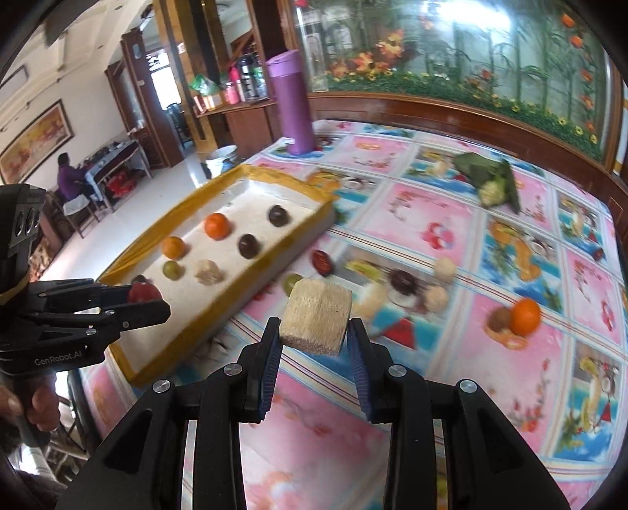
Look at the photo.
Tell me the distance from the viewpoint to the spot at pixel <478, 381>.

approximately 5.5 in

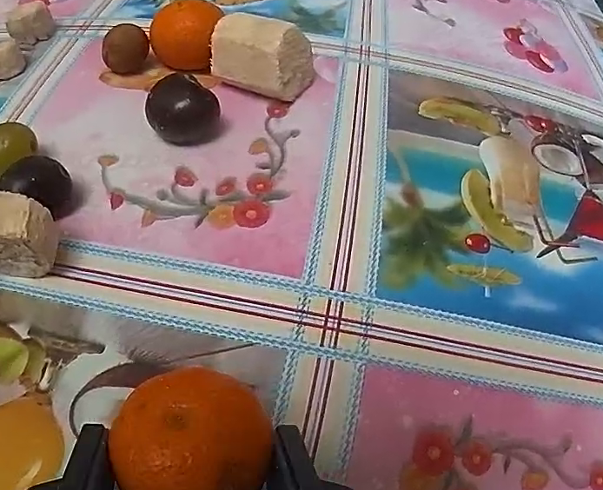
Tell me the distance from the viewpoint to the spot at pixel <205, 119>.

approximately 7.4 in

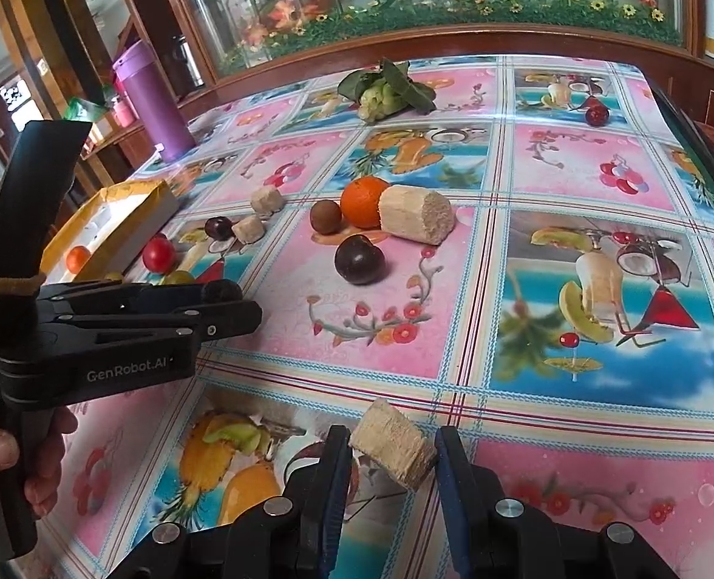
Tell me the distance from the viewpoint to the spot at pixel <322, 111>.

approximately 18.2 in

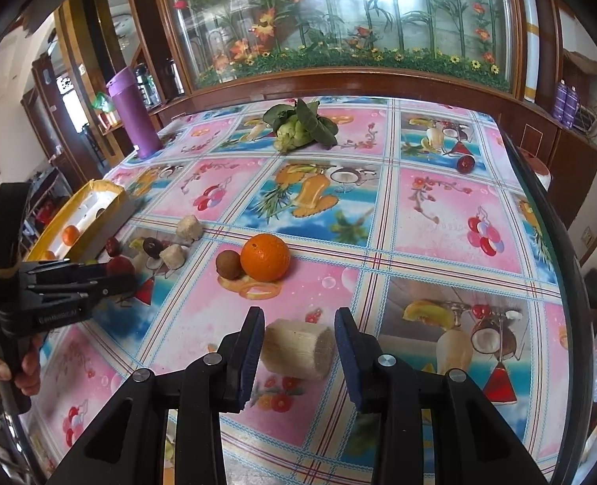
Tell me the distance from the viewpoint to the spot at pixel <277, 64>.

approximately 39.0 in

